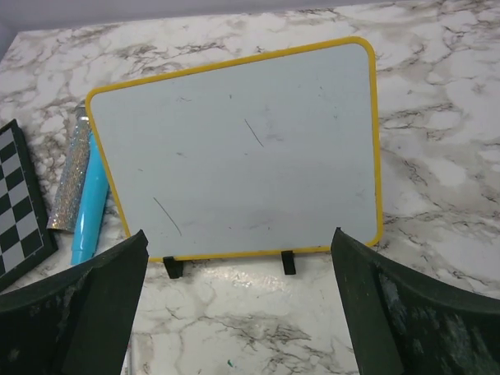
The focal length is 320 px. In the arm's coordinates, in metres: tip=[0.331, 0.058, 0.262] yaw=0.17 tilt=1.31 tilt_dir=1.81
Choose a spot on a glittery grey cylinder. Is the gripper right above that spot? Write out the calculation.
Glittery grey cylinder: pixel (64, 213)
Spot straight below the gripper: (307, 303)
Offset right in the picture: about -0.345 m
Offset up in the picture: about 0.140 m
Picture right, in the arm's axes = (cos(yaw), sin(yaw)) = (cos(0.17), sin(0.17)) = (0.986, 0.169)
Picture up, in the arm's axes = (-sin(yaw), cos(yaw)) = (-0.169, 0.986)
Move = offset right * picture right + offset up * picture up = -0.345 * (0.986, 0.169) + 0.140 * (-0.169, 0.986) = (-0.364, 0.080) m
New position = tip + move = (0.331, 0.058) + (-0.364, 0.080) = (-0.033, 0.138) m
Distance to move = sqrt((-0.364)^2 + 0.080^2) = 0.373 m
Lined up (within 0.02 m)? 0.373 >= 0.02, so no
